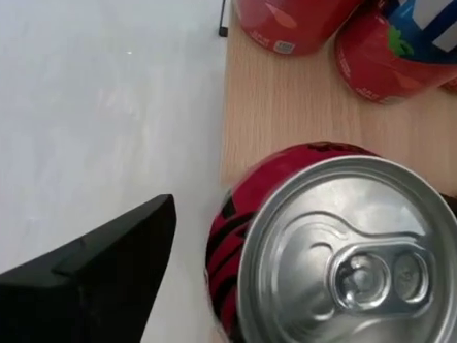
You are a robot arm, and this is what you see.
Operator: Is the red can left or right of the gripper, and by how much, in cm? Count right as positive.
Robot: 0.7
